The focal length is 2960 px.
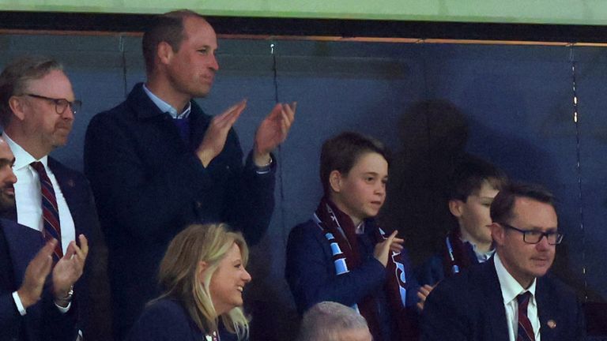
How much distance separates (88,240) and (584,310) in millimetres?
3615

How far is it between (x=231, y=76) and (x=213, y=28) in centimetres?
37

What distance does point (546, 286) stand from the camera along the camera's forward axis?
41.1 ft

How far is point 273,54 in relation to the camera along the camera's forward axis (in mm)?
14406

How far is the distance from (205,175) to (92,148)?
0.58m

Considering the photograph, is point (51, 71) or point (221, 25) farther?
point (221, 25)

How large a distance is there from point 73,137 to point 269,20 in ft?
4.24

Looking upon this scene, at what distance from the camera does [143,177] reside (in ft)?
39.3

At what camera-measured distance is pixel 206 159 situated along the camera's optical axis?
12.0 meters

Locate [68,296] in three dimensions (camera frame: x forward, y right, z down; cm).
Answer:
(1116, -89, 48)

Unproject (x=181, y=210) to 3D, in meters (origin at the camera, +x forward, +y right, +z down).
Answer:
(12.20, -0.50, 0.16)

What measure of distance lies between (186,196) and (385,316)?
4.60 ft

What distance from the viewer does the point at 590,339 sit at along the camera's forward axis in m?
14.0

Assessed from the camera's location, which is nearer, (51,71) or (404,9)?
(51,71)

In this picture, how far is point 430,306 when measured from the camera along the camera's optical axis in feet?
39.9

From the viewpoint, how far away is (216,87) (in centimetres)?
1427

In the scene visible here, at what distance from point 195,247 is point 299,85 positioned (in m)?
3.60

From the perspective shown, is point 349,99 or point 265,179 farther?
point 349,99

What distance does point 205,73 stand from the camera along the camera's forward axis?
1268 centimetres

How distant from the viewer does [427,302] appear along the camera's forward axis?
1220 centimetres

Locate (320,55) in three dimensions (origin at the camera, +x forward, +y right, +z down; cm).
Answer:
(1455, 8, -57)
